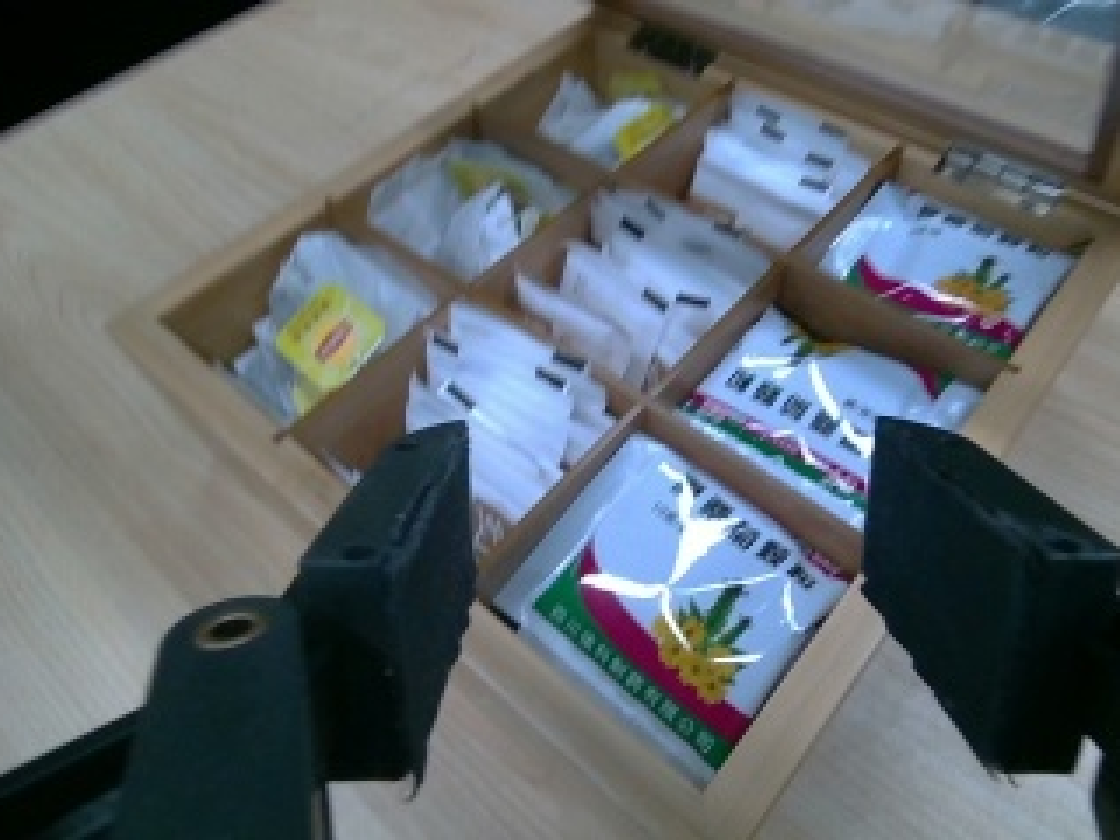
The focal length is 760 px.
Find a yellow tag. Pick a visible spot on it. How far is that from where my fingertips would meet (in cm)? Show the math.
Where the fingertips would meet: at (664, 464), depth ≈ 11.2 cm
Yellow tag: at (330, 341), depth ≈ 23.7 cm
Ahead = object depth - fingertip depth = 23.7 - 11.2 = 12.5 cm
Right of the fingertips ≈ -9.4 cm
Down from the fingertips ≈ -3.1 cm
Straight-line distance = √(ahead² + right² + down²) = √(12.5² + (-9.4)² + (-3.1)²) = 15.9 cm
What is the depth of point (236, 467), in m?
0.29
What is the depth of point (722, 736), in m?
0.16
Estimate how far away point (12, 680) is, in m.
0.24
